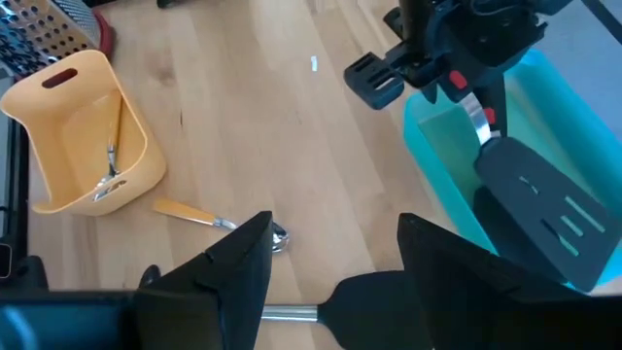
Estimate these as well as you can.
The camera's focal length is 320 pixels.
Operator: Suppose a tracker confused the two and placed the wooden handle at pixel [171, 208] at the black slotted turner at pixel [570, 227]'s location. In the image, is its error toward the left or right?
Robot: right
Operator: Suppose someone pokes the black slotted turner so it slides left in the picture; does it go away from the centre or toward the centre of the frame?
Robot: toward the centre
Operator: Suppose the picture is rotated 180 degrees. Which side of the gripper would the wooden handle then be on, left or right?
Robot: right
